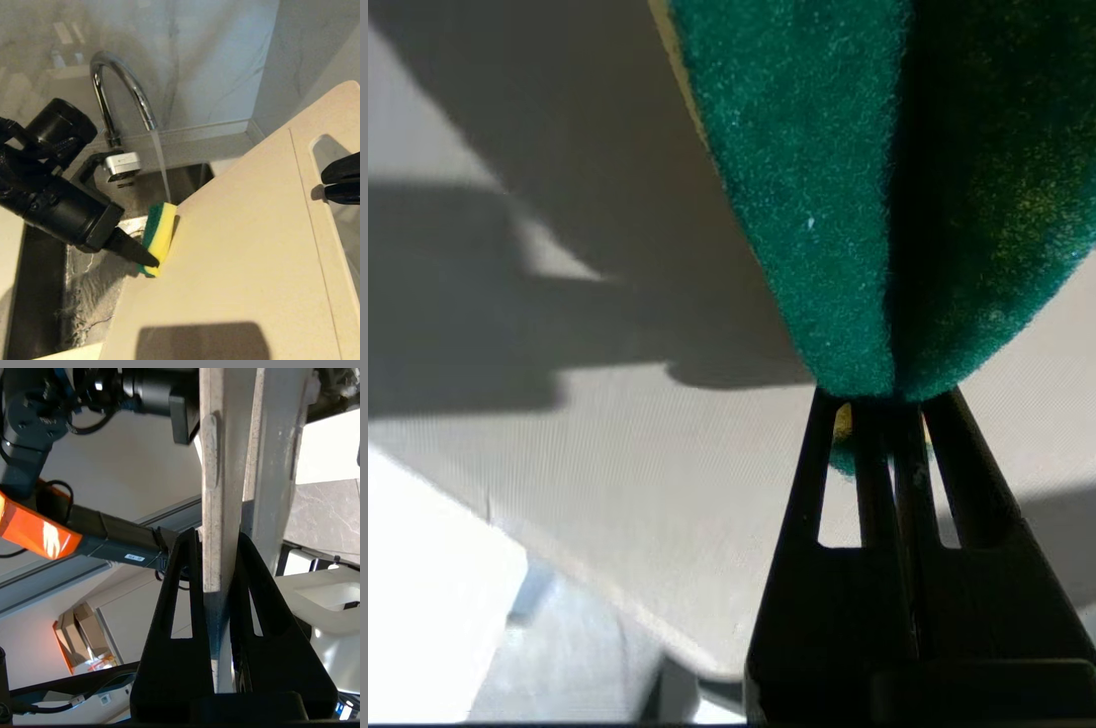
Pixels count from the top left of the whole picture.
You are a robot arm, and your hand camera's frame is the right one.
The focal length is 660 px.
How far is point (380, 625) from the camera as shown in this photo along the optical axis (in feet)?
0.984

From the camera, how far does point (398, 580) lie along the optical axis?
0.301 meters

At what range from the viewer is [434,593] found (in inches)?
12.24

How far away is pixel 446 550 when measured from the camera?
1.030 feet

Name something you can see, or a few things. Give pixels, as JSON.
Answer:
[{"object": "sponge", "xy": [908, 182]}]

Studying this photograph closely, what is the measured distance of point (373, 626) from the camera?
0.978 feet
